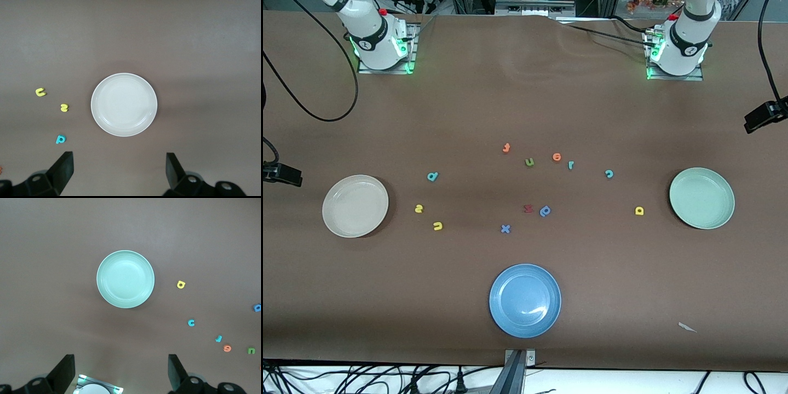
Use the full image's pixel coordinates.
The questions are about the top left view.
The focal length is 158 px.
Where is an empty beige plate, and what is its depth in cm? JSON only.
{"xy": [124, 104], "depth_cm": 49.1}
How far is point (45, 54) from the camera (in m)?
0.45
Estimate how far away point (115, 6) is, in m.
0.43
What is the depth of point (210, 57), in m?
0.47
